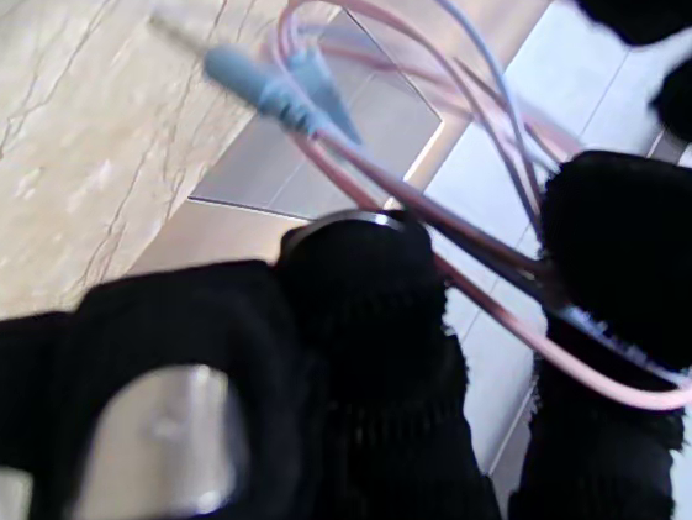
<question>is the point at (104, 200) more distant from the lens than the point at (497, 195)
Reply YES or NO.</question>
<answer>NO</answer>
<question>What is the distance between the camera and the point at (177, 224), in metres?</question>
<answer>The estimated depth of the point at (177, 224) from the camera is 0.489 m.</answer>
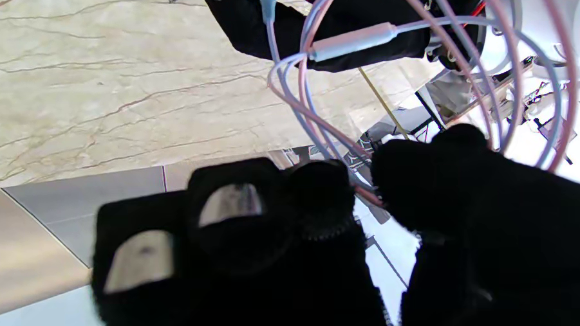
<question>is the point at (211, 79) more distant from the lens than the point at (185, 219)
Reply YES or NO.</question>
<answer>YES</answer>
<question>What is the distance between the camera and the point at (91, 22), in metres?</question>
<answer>The estimated depth of the point at (91, 22) from the camera is 0.298 m.</answer>
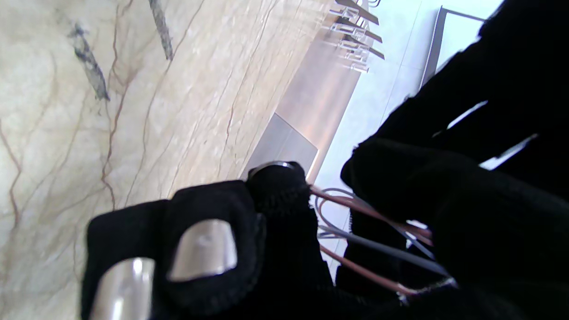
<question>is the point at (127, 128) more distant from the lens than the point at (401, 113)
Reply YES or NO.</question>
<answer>YES</answer>
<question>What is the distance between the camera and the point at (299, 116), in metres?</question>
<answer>The estimated depth of the point at (299, 116) from the camera is 0.566 m.</answer>
